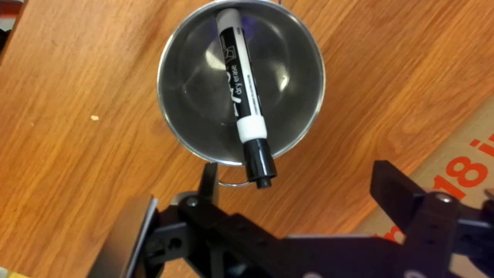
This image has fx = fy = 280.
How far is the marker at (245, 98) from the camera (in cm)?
16.8
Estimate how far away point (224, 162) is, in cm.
17.6
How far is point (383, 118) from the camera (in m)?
0.249
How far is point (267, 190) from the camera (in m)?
0.268
